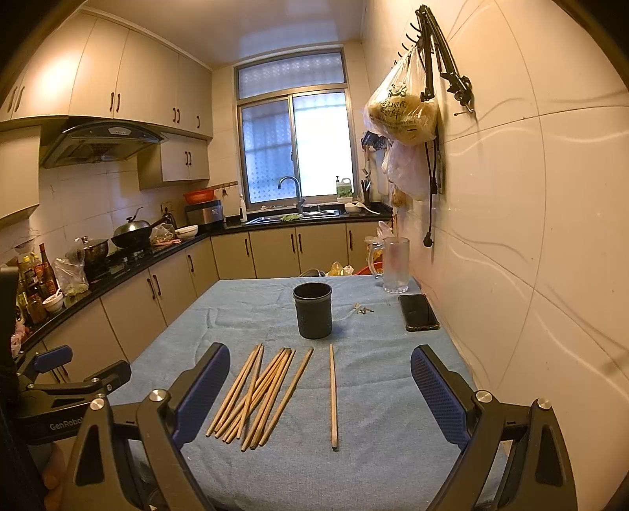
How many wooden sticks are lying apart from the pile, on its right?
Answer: One stick lies apart from the pile.
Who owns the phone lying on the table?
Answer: I can't tell from the photo.
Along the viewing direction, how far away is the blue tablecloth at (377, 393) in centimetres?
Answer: about 34.7 centimeters
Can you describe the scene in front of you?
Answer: I'm in a kitchen, facing a table covered with a blue cloth that has wooden sticks, a dark cup, a clear glass mug and a phone on it. Behind it are beige cabinets, a dark countertop with cookware and bottles, and a window above the sink. Bags hang from hooks on the tiled wall to the right.
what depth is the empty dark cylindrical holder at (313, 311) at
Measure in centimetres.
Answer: about 48.1 centimeters
